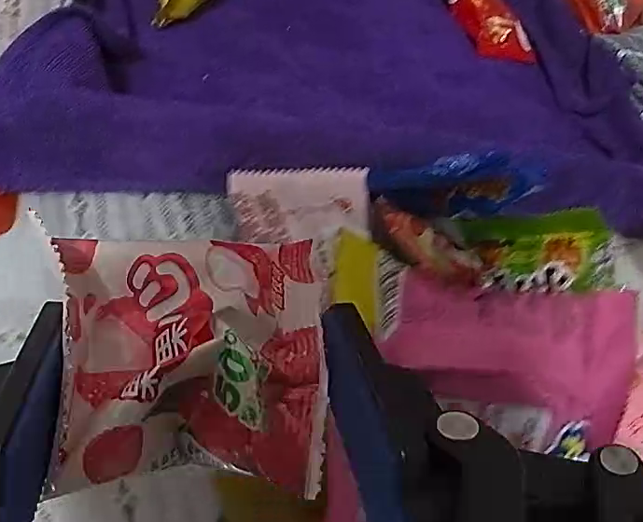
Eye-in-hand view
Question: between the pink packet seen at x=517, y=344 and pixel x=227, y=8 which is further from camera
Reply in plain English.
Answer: The farther one is pixel x=227, y=8.

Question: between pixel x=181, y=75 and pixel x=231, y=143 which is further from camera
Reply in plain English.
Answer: The farther one is pixel x=181, y=75.

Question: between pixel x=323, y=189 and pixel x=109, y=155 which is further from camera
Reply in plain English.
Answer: The farther one is pixel x=323, y=189.

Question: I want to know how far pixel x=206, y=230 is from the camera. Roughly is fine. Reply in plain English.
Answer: 205 millimetres or so.

